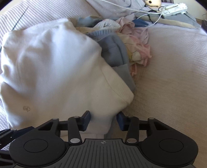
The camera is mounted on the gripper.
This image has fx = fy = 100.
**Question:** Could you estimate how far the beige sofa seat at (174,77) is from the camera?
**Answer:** 6.5in.

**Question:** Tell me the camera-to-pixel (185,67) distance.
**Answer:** 6.4in.

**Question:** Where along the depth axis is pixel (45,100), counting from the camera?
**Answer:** 7.3in.

